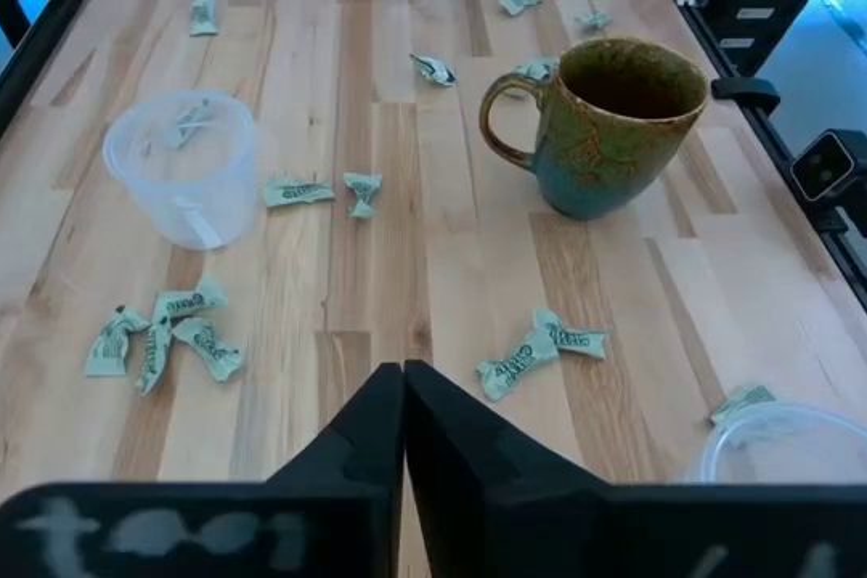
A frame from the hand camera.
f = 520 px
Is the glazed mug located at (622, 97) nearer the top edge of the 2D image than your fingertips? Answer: Yes.
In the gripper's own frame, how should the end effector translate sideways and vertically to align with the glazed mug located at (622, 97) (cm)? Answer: Go 19 cm to the right and 6 cm up.
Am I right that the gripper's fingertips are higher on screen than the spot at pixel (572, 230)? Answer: No.
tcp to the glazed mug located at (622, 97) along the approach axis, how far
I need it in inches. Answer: About 13 in along the axis.
